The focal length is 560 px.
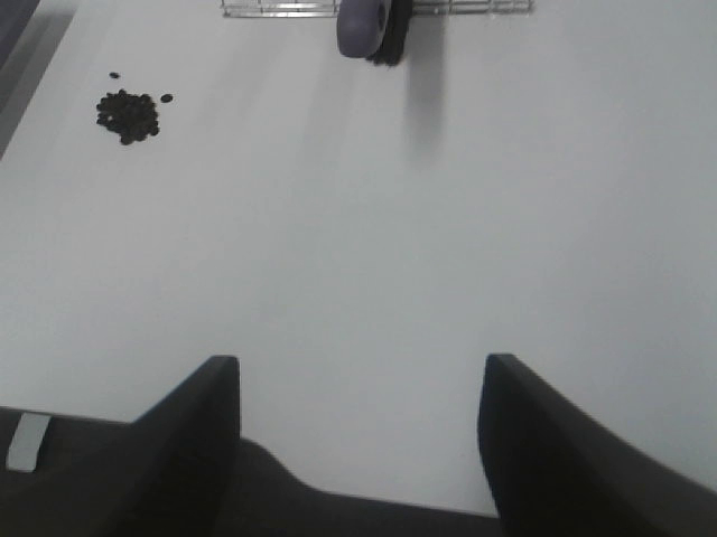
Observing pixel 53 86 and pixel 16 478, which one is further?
pixel 53 86

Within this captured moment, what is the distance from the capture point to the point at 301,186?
44.5cm

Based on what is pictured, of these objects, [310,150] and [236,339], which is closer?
[236,339]

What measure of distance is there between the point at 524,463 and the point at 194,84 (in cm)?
48.7

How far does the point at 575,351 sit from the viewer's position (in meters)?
0.361

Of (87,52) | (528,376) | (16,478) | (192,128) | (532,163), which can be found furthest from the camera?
(87,52)

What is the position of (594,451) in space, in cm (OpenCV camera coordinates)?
(3.5, 3.0, 8.3)

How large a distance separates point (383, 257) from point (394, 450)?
13.3 cm

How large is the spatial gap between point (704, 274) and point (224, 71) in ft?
1.382

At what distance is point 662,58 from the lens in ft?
1.555

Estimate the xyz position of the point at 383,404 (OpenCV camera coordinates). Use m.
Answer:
(0.016, 0.099, 0.357)

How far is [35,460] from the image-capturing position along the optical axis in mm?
360

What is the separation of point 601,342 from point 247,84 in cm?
36.0

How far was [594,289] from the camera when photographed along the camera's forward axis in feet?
1.246

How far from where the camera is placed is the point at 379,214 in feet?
1.394

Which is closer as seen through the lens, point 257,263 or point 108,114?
point 257,263

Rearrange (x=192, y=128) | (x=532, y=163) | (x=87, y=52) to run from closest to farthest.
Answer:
(x=532, y=163) → (x=192, y=128) → (x=87, y=52)

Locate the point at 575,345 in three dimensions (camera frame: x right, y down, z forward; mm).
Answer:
(139, 62, 363)

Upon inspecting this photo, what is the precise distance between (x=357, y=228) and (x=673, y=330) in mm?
221

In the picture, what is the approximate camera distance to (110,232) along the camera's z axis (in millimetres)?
441

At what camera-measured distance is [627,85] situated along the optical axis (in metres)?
0.463

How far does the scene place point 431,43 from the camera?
20.17 inches

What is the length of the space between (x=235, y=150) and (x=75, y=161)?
0.138 metres
